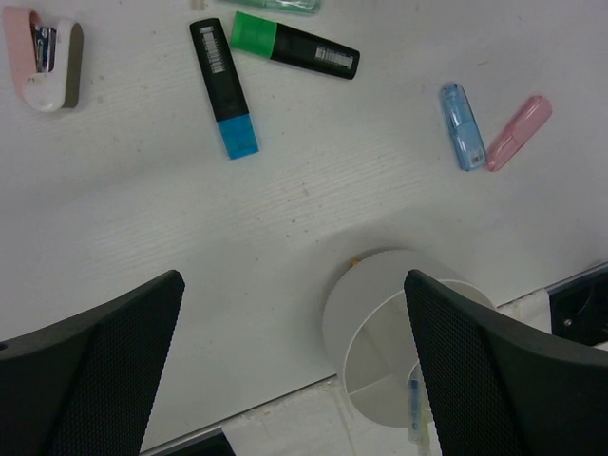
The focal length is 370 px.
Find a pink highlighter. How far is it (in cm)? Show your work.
Pixel: (535, 113)
Edges: (485, 167), (546, 99)
Size in the image = sqrt((546 - 485)^2 + (167 - 99)^2) = 91 px
Real size ≈ 8.6 cm
Depth = focal length * real size / size in the image = 370 * 8.6 / 91 = 35.0 cm
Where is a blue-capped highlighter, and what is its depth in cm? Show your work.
Pixel: (467, 142)
Edges: (449, 84), (475, 168)
Size in the image = sqrt((475 - 449)^2 + (168 - 84)^2) = 88 px
Real size ≈ 8.4 cm
Depth = focal length * real size / size in the image = 370 * 8.4 / 88 = 35.3 cm
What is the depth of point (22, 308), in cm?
31.7
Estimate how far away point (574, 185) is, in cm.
41.3
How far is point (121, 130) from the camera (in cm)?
29.4
